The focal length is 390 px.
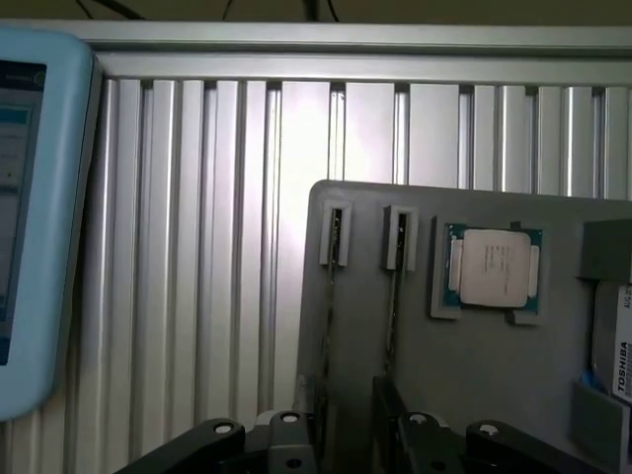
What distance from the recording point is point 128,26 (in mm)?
242

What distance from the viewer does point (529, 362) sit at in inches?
8.88

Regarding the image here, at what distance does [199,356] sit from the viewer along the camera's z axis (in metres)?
0.24

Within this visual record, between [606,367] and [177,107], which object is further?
[177,107]

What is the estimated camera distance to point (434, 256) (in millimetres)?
220

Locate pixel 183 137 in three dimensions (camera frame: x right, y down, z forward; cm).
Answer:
(-8.3, -6.5, 24.2)

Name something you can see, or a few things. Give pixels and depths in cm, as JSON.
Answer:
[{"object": "hard drive", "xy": [616, 346], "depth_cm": 20.0}, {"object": "holder", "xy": [474, 385], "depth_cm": 22.6}, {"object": "smooth light-blue tablet", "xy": [39, 247], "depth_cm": 20.5}, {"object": "ram", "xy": [336, 239], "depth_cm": 20.9}, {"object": "square processor", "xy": [492, 267], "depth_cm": 21.4}]

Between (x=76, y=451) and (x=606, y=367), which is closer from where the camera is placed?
(x=606, y=367)

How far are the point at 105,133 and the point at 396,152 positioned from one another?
0.18 meters

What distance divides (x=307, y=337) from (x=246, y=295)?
0.04 metres

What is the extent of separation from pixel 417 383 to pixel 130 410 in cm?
17.6

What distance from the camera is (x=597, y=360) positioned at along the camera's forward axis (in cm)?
21.4

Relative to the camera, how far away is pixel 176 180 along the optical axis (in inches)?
9.53

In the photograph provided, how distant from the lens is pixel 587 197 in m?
0.23

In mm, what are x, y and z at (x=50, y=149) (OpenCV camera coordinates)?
(-143, -50, 207)

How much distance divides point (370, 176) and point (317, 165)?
33 mm

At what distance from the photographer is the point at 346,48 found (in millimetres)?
244
